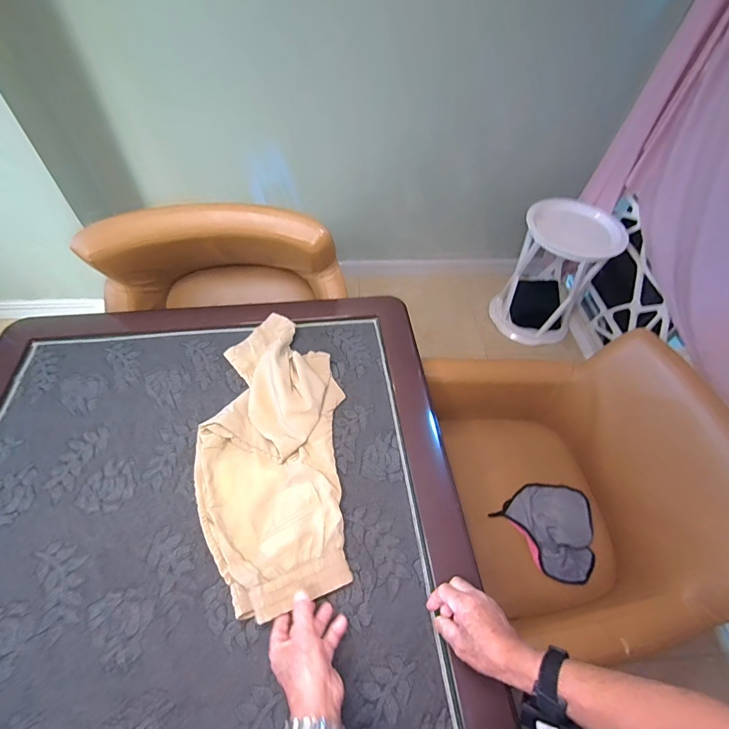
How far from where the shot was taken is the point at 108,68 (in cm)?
134.4

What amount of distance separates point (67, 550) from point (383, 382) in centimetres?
63.3

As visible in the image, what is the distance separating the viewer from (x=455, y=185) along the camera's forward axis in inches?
77.97

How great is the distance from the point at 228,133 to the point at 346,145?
53.2cm

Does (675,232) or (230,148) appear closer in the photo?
(675,232)

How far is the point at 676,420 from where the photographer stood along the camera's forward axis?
0.791m

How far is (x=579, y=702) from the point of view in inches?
16.39

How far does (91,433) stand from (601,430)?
1.139 metres

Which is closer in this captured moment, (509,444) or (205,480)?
(205,480)

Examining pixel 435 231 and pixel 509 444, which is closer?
pixel 509 444

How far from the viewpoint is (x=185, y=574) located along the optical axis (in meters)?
0.623

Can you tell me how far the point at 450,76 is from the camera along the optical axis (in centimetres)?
175.2

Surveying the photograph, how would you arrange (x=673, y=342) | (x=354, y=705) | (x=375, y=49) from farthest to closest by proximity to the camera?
(x=375, y=49) > (x=673, y=342) > (x=354, y=705)

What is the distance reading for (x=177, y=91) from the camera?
1517 millimetres

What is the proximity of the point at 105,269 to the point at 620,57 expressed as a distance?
76.89 inches

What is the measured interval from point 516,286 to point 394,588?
1.576 metres

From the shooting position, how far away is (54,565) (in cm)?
62.0

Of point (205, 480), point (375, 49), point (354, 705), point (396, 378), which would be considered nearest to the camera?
point (354, 705)

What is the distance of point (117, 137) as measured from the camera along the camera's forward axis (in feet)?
4.855

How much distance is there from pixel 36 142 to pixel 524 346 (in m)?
2.093

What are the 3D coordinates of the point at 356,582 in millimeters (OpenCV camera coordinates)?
(-12, 349, 617)

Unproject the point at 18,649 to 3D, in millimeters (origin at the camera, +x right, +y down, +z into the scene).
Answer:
(-505, 416, 563)

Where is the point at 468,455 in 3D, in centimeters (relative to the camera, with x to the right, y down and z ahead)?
(29.4, 25.6, 108.8)
